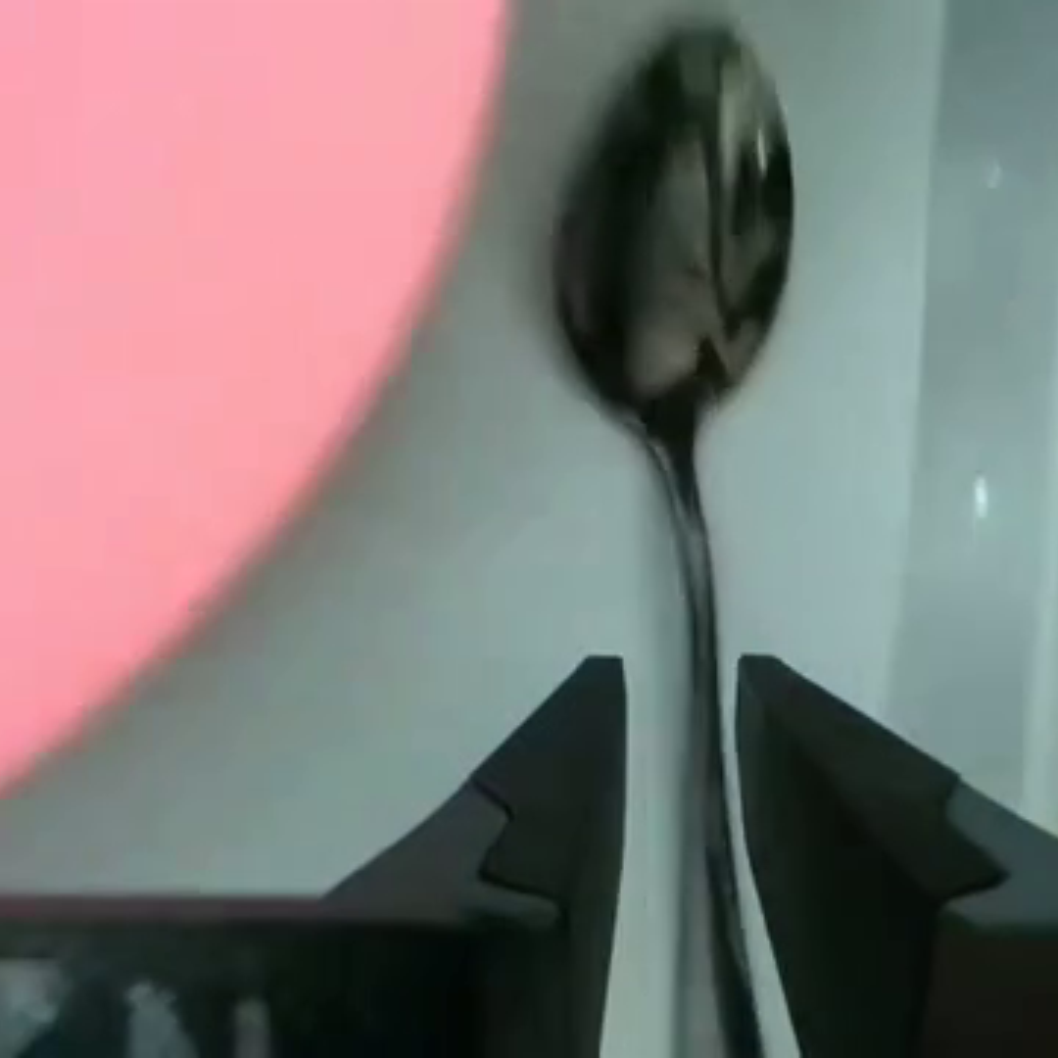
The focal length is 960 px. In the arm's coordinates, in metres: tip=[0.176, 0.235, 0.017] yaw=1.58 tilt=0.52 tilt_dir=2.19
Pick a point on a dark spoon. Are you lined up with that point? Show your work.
Dark spoon: pixel (680, 201)
Spot straight below the gripper: (576, 639)
Gap right in the picture ≈ 0.013 m
Gap up in the picture ≈ 0.062 m
Picture right, in the arm's axes = (cos(yaw), sin(yaw)) = (cos(1.58), sin(1.58)) = (-0.009, 1.000)
Picture up, in the arm's axes = (-sin(yaw), cos(yaw)) = (-1.000, -0.009)
Move = gap right × picture right + gap up × picture up = 0.013 × (-0.009, 1.000) + 0.062 × (-1.000, -0.009) = (-0.062, 0.012) m
Goal = tip + move = (0.176, 0.235) + (-0.062, 0.012) = (0.114, 0.247) m
Distance to move = √((-0.062)² + 0.012²) = 0.063 m
Lined up (within 0.02 m)? 0.063 ≥ 0.02, so no
